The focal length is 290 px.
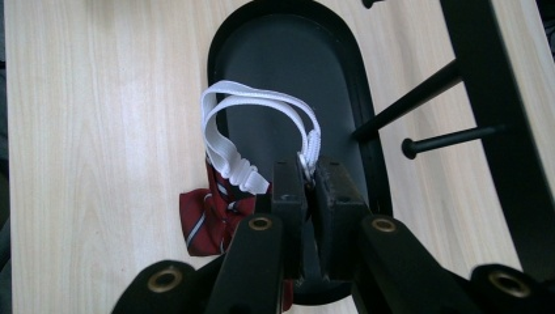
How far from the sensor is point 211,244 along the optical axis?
0.837ft

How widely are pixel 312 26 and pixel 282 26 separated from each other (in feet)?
0.110

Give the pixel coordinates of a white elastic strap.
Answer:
[224, 155]

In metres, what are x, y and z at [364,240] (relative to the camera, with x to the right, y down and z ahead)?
(0.021, 0.020, 0.067)

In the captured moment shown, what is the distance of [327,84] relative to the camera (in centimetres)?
30.7

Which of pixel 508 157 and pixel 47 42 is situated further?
pixel 47 42

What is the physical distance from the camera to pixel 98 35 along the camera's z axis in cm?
30.0

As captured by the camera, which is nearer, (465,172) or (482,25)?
(482,25)

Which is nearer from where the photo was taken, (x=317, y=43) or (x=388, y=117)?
(x=388, y=117)

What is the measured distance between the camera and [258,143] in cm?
29.1

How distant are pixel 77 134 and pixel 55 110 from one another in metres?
0.034

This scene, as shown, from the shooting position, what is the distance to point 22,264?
0.260 m

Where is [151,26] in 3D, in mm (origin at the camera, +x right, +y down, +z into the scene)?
(-136, -141, 306)

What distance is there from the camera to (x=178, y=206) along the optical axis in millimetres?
277

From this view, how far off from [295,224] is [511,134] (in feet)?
0.326

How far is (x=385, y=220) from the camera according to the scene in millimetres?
71

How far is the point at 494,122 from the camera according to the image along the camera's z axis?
0.119 meters

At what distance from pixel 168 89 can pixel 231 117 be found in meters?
0.072
